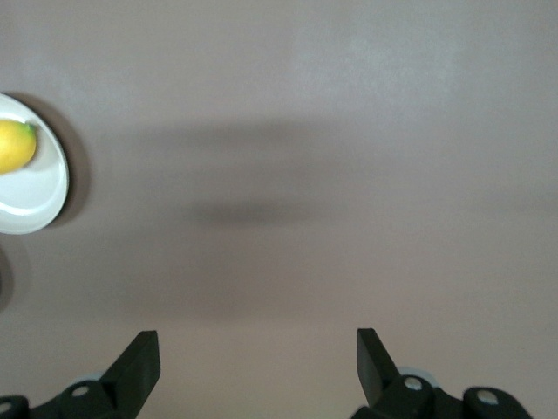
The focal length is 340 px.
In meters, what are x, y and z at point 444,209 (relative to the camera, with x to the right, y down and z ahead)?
(0.214, -0.001, 0.440)

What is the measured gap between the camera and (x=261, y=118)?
430mm

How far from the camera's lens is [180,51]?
1.364 ft

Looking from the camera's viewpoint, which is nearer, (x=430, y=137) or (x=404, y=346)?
(x=430, y=137)

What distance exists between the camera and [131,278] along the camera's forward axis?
1.728 ft

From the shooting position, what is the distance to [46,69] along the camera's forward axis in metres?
0.441

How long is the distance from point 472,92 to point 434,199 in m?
0.135

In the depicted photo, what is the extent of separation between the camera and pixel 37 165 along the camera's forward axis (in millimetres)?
478

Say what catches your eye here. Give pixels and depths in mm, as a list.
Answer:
- pink-beige plate (39,195): 492 mm
- lemon (15,145): 426 mm

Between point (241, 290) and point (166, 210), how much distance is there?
0.161 m

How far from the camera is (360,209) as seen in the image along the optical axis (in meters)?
0.453

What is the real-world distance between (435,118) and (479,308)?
0.279 m

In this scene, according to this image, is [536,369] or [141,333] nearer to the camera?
[141,333]

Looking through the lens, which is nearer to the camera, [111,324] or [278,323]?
[278,323]

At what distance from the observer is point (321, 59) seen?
0.402 meters

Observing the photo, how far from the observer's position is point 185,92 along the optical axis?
0.431m

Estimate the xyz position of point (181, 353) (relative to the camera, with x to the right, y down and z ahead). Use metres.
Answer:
(-0.166, 0.239, 0.561)

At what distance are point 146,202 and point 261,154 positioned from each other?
184 millimetres
